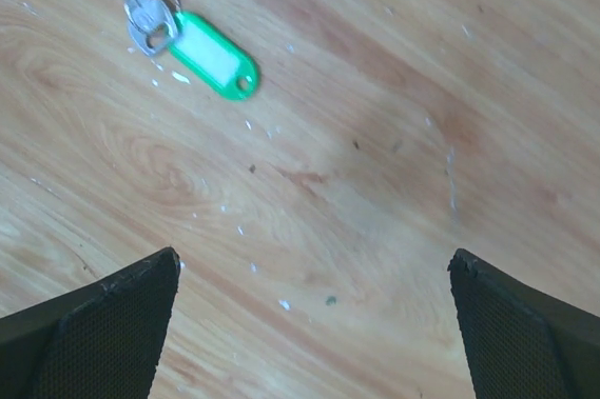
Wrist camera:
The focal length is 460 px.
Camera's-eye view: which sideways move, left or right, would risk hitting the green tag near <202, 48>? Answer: left
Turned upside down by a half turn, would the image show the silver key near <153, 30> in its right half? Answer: yes
